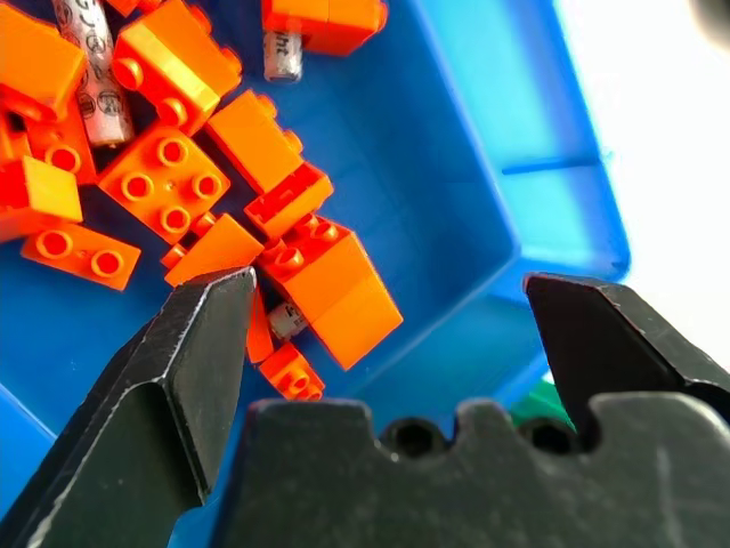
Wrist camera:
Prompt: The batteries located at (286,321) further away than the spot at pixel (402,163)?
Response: No

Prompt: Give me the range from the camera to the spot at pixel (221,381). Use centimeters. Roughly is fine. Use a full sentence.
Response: Along the camera's viewing axis, the spot at pixel (221,381) is 8 centimeters out.

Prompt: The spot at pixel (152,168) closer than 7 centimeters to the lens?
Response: No

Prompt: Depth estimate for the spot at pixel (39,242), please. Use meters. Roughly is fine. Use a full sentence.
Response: Seen from the camera, the spot at pixel (39,242) lies at a depth of 0.13 meters.

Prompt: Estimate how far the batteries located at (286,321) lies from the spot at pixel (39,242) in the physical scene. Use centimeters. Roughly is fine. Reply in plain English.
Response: Straight-line distance, the spot at pixel (39,242) to the batteries located at (286,321): 8 centimeters.

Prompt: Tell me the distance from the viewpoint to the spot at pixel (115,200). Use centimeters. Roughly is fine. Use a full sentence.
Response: The spot at pixel (115,200) has a depth from the camera of 14 centimeters.

